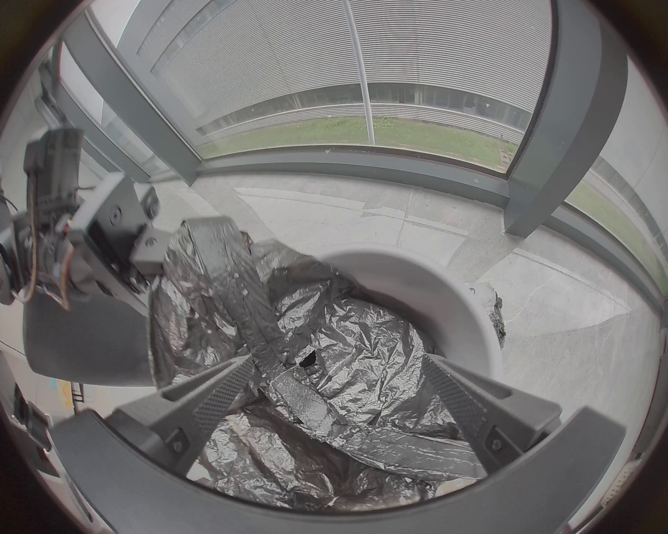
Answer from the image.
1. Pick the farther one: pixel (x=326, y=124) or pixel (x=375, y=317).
Pixel (x=326, y=124) sits farther back.
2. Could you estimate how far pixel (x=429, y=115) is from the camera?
Close to 328 mm.
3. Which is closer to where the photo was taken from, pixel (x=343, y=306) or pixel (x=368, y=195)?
The nearer one is pixel (x=343, y=306).
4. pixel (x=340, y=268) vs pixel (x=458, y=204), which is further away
Pixel (x=458, y=204), I'd say.
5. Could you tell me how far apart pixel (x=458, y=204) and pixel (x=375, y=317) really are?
Roughly 423 mm in a straight line.
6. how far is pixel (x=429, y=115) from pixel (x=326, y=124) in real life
298 mm
